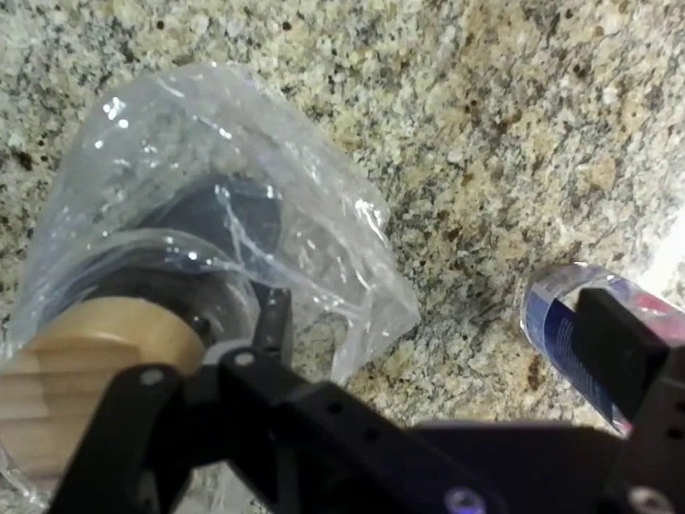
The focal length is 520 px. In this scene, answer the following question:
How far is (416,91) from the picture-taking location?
329mm

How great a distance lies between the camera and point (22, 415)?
0.124 meters

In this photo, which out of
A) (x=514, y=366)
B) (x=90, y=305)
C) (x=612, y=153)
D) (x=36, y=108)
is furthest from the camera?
(x=514, y=366)

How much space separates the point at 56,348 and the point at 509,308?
1.028 ft

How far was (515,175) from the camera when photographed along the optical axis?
34.8 cm

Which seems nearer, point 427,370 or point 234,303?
point 234,303

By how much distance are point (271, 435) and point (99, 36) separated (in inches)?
11.55

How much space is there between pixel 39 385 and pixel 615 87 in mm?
355

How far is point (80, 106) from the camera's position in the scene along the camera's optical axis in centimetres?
31.4

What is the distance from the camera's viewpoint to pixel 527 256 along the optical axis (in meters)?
0.364

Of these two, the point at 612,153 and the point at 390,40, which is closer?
the point at 390,40

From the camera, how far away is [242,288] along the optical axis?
181mm

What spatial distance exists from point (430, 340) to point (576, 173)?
15.0 centimetres

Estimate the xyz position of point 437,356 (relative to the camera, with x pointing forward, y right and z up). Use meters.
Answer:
(0.379, 0.068, -0.072)

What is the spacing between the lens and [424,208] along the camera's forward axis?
349 mm

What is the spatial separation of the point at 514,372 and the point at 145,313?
317 mm

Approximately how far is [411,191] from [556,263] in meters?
0.116

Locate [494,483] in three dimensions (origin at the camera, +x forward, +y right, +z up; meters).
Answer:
(0.083, 0.024, -0.036)

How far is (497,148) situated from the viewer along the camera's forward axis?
343mm

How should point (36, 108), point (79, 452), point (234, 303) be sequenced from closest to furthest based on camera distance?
point (79, 452), point (234, 303), point (36, 108)

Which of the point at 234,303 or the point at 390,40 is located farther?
the point at 390,40

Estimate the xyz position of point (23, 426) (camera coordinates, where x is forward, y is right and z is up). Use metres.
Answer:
(0.125, -0.077, -0.041)

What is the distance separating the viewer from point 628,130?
1.135ft
